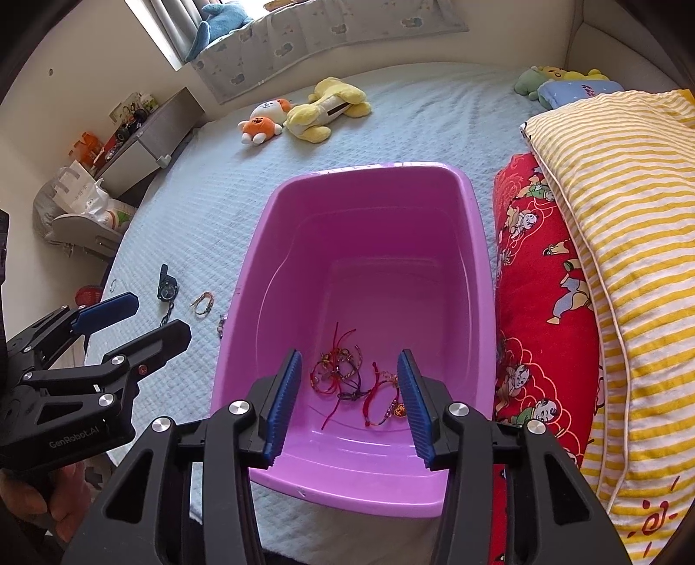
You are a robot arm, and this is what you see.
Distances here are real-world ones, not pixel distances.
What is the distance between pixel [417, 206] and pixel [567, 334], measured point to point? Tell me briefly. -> I'd say 24.4 cm.
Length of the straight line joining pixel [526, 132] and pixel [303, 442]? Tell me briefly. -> The distance is about 51.2 cm.
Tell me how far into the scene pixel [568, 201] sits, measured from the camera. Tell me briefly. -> 15.0 cm or so.
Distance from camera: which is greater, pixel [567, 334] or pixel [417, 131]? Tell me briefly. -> It would be pixel [417, 131].
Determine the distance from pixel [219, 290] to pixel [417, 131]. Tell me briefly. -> They're about 60.9 cm apart.
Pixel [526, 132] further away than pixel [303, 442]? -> no
